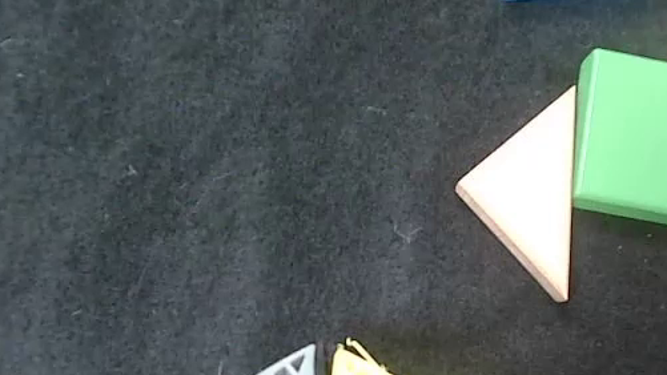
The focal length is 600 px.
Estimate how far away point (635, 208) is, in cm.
13.6
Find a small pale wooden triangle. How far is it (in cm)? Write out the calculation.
Location: (534, 196)
Edge pixels: (455, 190), (571, 194)
Apparent span = √((571 - 455)² + (194 - 190)²) = 116 px
True span ≈ 2.6 cm
Distance from the camera = focal length × true span / apparent span = 600 × 2.6 / 116 = 13.4 cm
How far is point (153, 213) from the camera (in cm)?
13.9
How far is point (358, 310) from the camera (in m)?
0.138
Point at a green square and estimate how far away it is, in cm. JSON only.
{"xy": [659, 141], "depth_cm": 13.6}
